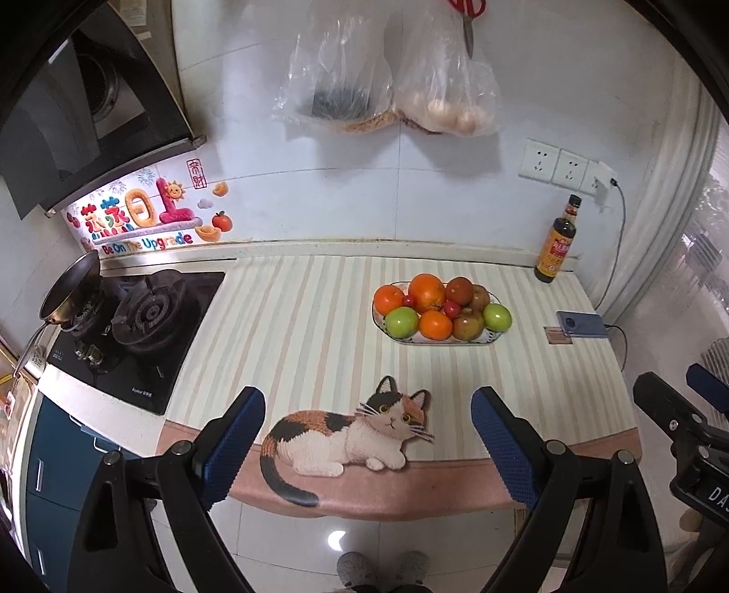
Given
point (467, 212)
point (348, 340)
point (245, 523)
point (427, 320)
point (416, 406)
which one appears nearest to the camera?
point (416, 406)

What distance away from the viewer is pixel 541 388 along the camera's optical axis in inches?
17.57

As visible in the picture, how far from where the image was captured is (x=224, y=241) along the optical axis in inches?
26.79

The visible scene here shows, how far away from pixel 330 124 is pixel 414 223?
1.016 ft

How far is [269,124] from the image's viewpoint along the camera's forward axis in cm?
44.5

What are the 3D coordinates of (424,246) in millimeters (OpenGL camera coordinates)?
(140, 156, -660)

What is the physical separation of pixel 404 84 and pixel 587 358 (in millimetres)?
655

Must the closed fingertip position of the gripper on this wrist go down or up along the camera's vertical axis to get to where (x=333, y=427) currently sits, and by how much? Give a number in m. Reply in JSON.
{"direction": "down", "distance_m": 0.152}

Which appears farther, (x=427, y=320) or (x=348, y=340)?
(x=348, y=340)

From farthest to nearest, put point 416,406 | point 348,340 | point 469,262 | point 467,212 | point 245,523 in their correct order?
point 245,523 → point 469,262 → point 467,212 → point 348,340 → point 416,406

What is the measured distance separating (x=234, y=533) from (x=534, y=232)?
152.3cm

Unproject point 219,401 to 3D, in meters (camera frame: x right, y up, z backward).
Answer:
(-0.270, -0.166, -0.443)

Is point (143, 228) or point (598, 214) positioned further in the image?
point (143, 228)

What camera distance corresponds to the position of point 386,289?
0.528 metres

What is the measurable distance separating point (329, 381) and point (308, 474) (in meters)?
0.167

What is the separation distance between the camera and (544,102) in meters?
0.351

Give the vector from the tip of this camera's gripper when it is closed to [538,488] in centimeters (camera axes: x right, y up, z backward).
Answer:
(5.0, -1.7, 7.3)

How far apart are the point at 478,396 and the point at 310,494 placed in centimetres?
36.1

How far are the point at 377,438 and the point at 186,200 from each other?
2.305 ft

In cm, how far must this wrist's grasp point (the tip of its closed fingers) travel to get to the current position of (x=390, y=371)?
36.6

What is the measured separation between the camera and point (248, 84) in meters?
0.368

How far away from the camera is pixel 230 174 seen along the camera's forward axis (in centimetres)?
52.9

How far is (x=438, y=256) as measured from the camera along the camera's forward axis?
0.678m

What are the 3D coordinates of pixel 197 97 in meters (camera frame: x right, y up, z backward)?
(-0.351, 0.439, -0.370)

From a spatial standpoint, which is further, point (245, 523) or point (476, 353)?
point (245, 523)

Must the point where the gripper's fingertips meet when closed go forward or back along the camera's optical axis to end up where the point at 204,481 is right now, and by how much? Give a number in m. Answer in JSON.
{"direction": "back", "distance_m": 0.068}

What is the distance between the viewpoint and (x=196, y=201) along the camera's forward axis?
1.897 ft
